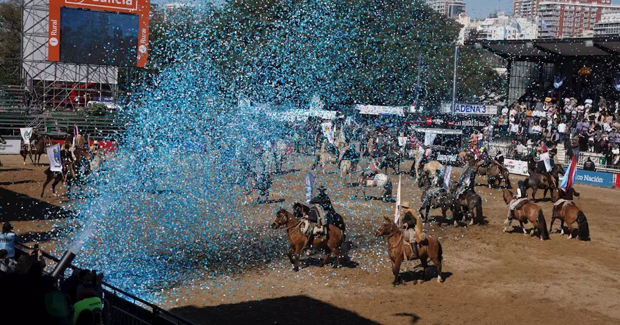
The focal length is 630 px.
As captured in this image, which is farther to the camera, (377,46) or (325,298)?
(377,46)

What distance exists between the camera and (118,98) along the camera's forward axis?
44469 mm

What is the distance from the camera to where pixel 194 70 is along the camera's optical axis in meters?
24.8

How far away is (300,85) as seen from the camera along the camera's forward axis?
1486 inches

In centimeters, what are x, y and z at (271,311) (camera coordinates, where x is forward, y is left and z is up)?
(1215, 74, -285)

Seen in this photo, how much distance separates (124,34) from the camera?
124 feet

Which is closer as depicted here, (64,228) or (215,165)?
(64,228)

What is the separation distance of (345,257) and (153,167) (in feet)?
32.9

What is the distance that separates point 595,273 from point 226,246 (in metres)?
9.29

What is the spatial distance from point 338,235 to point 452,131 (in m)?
23.4

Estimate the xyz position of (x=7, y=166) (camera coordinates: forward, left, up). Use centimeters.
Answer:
(2978, 1418, -17)

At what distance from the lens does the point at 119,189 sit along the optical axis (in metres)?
22.4

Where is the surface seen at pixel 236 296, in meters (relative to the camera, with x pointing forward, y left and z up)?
(12.90, 1.49, -2.72)

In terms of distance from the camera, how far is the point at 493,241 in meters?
18.7

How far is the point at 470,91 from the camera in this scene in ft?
213

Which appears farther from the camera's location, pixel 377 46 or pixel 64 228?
pixel 377 46

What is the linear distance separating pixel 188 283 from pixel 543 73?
39060mm

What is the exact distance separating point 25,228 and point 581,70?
37.3 m

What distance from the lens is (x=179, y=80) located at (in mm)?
24312

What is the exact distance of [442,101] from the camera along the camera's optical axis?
52.8 meters

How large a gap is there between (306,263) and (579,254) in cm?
788

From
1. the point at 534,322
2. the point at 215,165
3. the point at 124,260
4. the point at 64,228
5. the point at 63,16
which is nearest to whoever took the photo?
the point at 534,322

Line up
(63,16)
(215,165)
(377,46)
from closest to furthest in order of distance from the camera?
1. (215,165)
2. (63,16)
3. (377,46)
